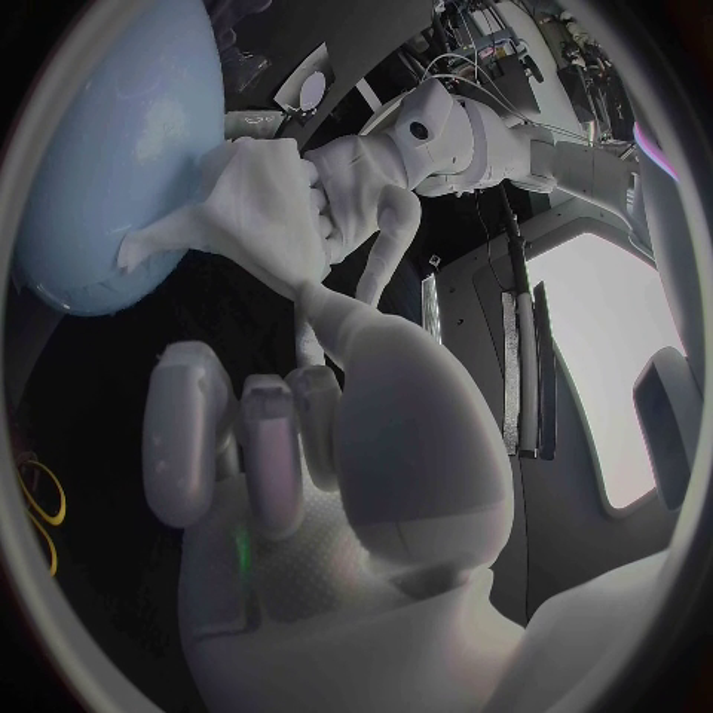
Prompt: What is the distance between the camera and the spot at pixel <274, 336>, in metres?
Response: That's 0.754 metres.

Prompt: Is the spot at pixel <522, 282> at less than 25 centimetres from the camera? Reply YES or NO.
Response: NO

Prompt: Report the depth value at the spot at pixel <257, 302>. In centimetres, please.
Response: 72.4 centimetres or so.

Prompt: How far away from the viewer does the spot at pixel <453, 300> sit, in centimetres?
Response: About 214.7 centimetres from the camera.

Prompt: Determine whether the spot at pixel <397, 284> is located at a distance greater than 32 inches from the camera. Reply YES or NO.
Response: YES

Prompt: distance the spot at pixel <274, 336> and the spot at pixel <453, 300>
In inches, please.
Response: ~83.1 inches

